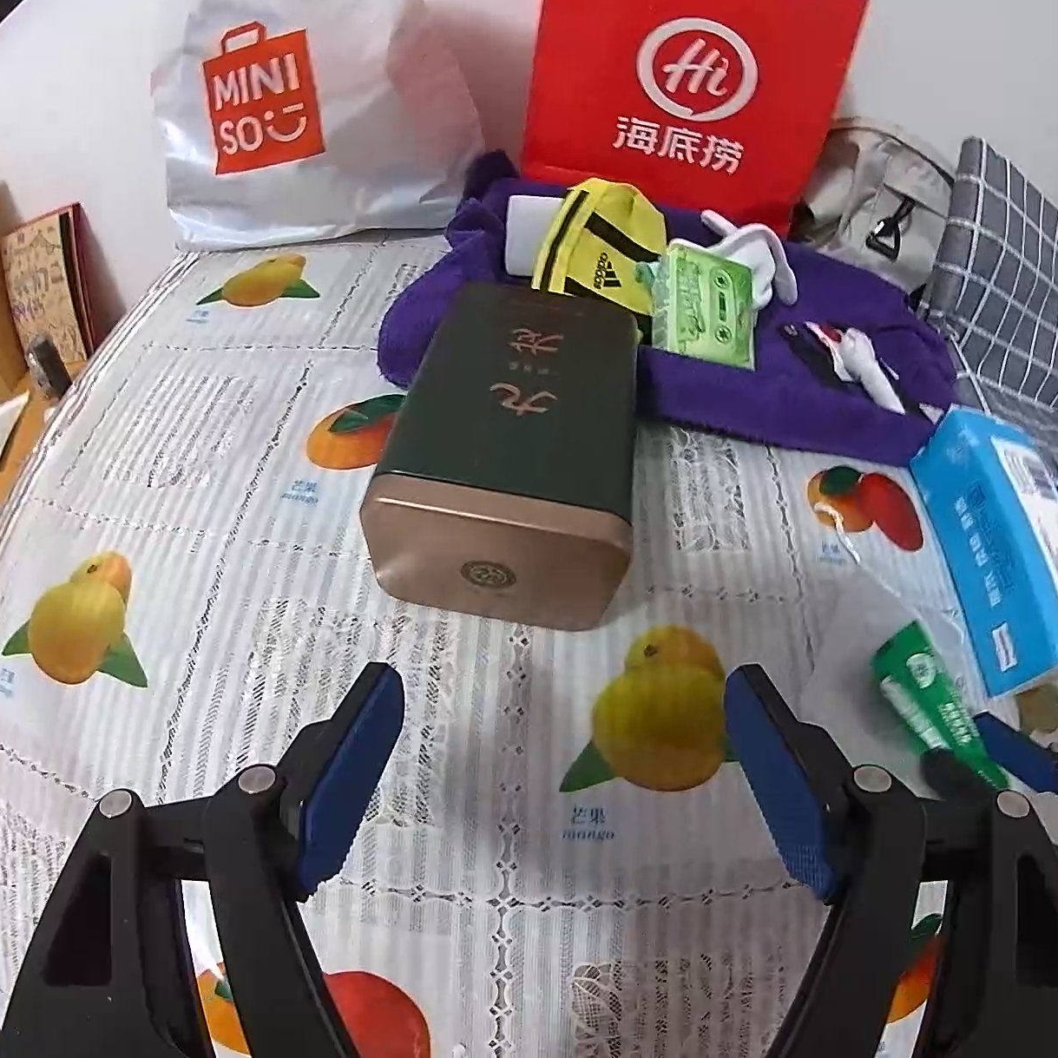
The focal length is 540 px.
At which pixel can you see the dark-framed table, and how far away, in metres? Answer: No dark-framed table in view, so I can't say.
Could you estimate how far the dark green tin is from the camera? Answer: That's 0.157 m.
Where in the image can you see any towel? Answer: (746,389)
